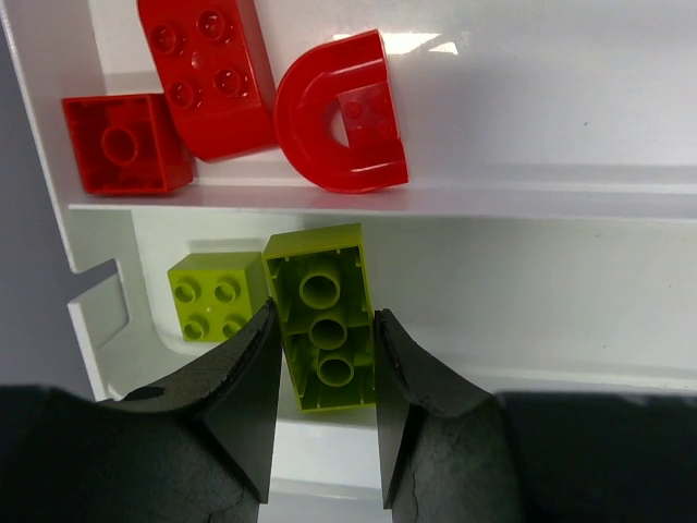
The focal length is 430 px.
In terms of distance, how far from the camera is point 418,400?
0.072 metres

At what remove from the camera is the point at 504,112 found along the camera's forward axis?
143 millimetres

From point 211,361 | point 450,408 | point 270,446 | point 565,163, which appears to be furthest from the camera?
point 565,163

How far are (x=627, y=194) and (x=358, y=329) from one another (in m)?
0.104

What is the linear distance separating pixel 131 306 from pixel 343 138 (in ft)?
0.372

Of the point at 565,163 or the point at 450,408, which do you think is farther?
the point at 565,163

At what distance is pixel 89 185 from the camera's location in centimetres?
14.7

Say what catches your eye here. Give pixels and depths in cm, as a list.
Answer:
- small lime green lego (215, 296): 15.8 cm
- long lime green lego (319, 316): 14.0 cm

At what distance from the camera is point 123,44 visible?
5.94 inches

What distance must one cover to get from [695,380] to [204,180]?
210mm

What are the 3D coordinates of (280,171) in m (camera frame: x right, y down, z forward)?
(-0.025, -0.035, 0.160)

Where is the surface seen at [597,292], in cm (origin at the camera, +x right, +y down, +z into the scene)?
(9.5, 1.1, 16.1)

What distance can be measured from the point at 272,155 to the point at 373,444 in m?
0.141

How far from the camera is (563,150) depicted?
145 mm

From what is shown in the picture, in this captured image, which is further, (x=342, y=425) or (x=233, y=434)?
(x=342, y=425)

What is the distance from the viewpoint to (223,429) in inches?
2.99

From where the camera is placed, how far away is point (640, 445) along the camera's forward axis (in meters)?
0.031

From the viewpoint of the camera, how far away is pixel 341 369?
0.154 m
